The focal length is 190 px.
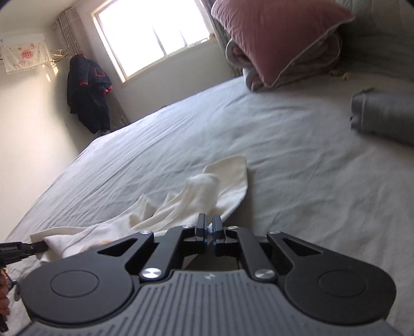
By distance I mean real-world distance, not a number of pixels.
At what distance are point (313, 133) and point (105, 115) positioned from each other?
2.50 meters

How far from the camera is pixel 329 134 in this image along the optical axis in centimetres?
28.9

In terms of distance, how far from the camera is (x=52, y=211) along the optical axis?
23.52 inches

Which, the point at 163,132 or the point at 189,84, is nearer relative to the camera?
the point at 163,132

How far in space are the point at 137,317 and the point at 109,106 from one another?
112.00 inches

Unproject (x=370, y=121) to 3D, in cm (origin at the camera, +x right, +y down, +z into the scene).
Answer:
(25.2, -7.8, 21.3)

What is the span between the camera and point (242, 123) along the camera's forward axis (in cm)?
48.8

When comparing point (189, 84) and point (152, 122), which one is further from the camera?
point (189, 84)

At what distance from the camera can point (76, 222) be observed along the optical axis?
42.0 centimetres

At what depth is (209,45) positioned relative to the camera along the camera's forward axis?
1.99 metres

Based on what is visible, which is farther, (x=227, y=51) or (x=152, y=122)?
(x=152, y=122)

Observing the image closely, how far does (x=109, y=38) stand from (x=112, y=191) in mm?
2719

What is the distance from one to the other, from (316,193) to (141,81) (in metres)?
2.62

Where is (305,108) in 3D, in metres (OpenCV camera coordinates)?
(0.231, -0.150, 0.402)

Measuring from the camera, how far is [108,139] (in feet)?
4.57

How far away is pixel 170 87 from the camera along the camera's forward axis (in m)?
2.31

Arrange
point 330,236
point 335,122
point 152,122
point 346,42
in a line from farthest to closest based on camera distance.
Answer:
point 152,122 → point 346,42 → point 335,122 → point 330,236

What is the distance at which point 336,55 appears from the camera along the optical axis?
54.2 cm

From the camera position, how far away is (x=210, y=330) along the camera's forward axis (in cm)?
3.4

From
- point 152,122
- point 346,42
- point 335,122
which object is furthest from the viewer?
point 152,122

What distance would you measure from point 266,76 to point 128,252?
0.66 meters

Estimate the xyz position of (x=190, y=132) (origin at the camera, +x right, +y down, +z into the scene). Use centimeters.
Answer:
(-5.7, -12.6, 61.0)

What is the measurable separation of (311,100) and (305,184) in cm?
31.0
